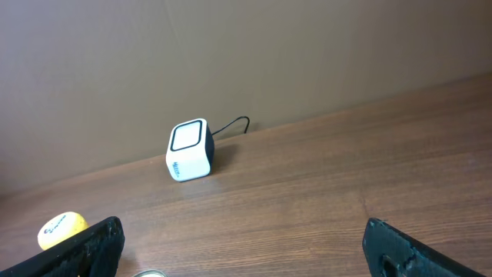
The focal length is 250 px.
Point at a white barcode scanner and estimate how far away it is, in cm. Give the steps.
Pixel: (192, 147)
Endpoints: (166, 156), (214, 144)
Size in the image = sqrt((214 - 166)^2 + (156 - 144)^2) = 49 px
Real size ≈ 10.4 cm
Depth = focal length * real size / size in the image = 250 * 10.4 / 49 = 53.1 cm
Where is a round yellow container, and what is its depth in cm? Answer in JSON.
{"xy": [67, 224], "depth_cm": 33.7}
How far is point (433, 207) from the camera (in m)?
0.29
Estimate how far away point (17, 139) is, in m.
0.74
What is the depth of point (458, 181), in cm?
30.9
